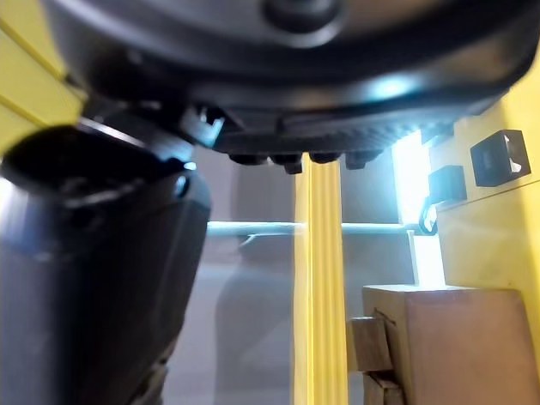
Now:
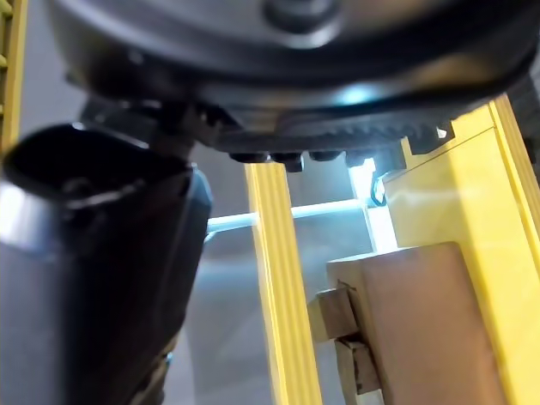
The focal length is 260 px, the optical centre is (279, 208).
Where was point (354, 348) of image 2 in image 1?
[385, 388]
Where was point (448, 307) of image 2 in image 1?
[500, 363]
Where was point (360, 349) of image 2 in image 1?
[392, 390]
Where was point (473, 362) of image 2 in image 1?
out of view
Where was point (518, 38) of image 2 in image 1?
on the gripper
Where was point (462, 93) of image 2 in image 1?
on the gripper
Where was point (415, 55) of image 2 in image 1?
on the gripper
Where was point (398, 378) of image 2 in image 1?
out of view
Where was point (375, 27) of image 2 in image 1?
on the gripper
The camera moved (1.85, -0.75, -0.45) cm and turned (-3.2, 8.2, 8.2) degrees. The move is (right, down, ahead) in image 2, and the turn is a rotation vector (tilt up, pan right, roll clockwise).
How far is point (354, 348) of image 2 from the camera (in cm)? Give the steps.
In image 1: (385, 388)
Lens distortion: small
With the camera's turn undone = (385, 388) rotated by (3.2, -8.2, -8.2) degrees = (362, 346)
Shift in x = 362 - 354 = 8 px, too small to triangulate
Depth by eye: about 60.1 cm
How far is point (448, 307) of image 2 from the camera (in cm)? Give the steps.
In image 1: (500, 363)
Lens distortion: small
With the camera's turn undone = (500, 363) rotated by (3.2, -8.2, -8.2) degrees = (454, 303)
Shift in x = 454 - 448 = 6 px, too small to triangulate
Depth by eye: about 64.8 cm
